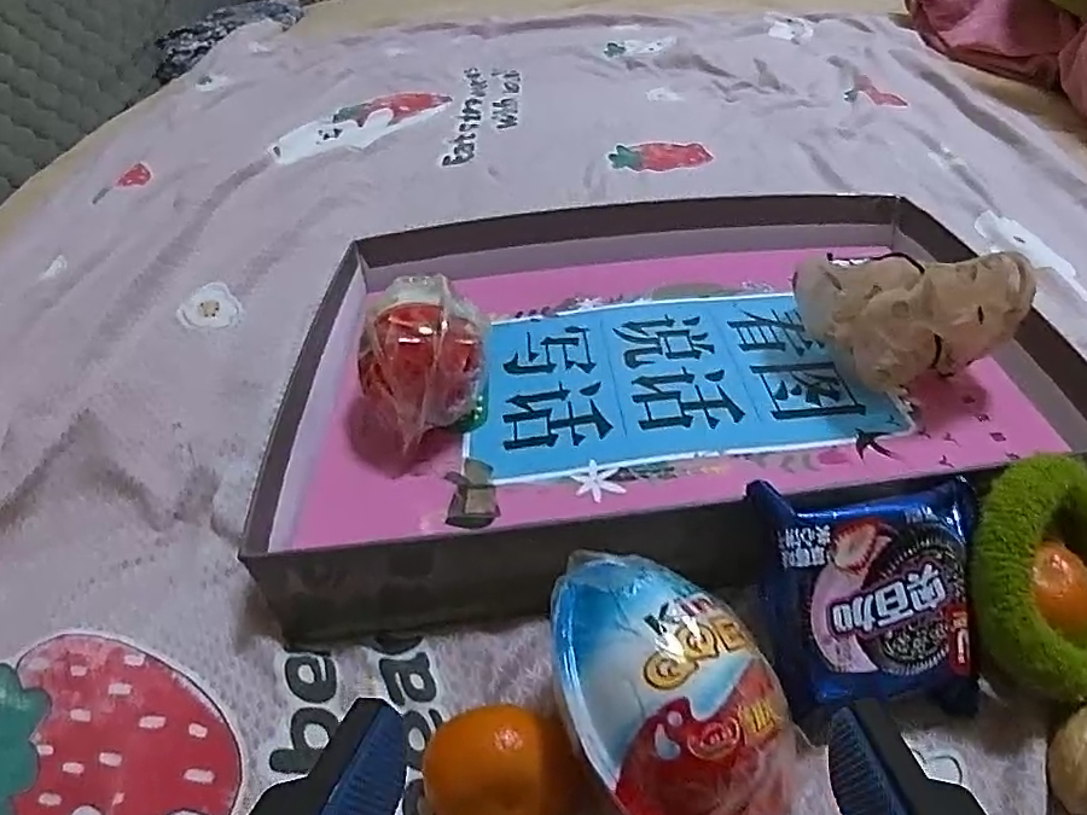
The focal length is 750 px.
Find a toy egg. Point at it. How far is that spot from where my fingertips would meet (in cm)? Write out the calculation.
Where the fingertips would meet: at (623, 709), depth ≈ 13.1 cm
Toy egg: at (673, 703), depth ≈ 15.0 cm
Ahead = object depth - fingertip depth = 15.0 - 13.1 = 1.9 cm
Right of the fingertips ≈ 1.0 cm
Down from the fingertips ≈ 0.4 cm
Distance = √(ahead² + right² + down²) = √(1.9² + 1.0² + 0.4²) = 2.2 cm
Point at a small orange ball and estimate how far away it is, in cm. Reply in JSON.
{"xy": [499, 769], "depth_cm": 16.5}
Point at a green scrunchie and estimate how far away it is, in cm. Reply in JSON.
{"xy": [1042, 496], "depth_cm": 18.9}
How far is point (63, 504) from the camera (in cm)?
25.7
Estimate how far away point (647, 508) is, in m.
0.201
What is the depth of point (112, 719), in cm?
18.4
